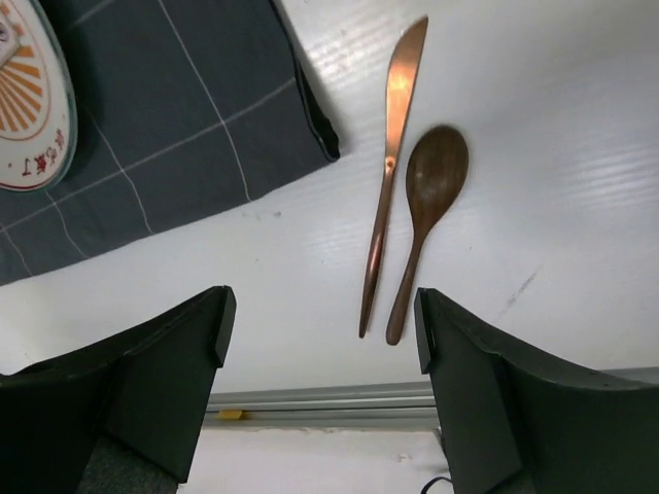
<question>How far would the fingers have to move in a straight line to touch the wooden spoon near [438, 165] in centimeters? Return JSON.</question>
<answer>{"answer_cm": 11.0}</answer>
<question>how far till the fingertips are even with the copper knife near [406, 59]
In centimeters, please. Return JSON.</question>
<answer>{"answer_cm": 12.2}</answer>
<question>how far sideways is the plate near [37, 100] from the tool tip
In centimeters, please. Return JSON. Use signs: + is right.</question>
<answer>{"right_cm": -21.1}</answer>
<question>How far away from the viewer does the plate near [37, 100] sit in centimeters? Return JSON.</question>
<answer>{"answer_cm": 28.6}</answer>
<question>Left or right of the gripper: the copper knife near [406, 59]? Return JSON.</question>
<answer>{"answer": "right"}</answer>
